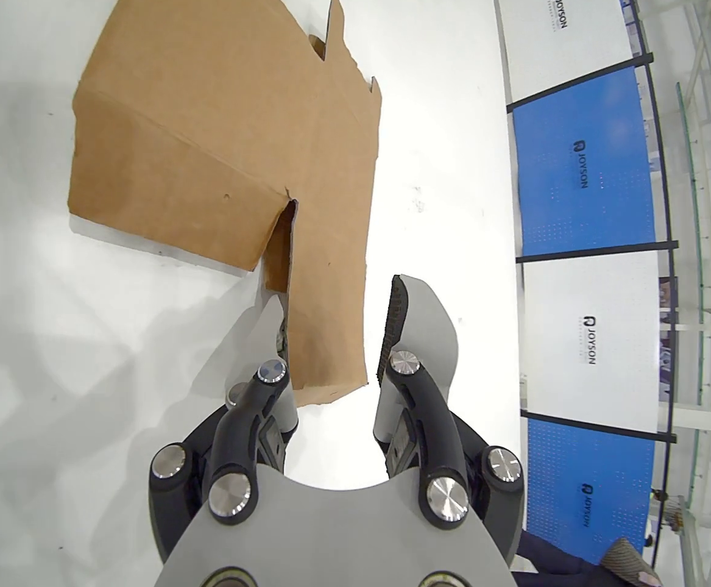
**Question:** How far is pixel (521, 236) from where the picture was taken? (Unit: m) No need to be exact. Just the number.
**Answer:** 2.75

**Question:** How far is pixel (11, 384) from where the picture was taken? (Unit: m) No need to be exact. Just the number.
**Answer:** 0.08

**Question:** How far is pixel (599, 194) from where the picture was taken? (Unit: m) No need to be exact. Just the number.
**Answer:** 2.30

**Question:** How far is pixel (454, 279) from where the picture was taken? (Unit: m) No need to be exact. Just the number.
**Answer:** 0.32

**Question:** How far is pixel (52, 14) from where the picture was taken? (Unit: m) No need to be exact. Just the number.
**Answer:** 0.09

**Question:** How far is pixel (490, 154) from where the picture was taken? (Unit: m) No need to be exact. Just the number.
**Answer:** 0.43

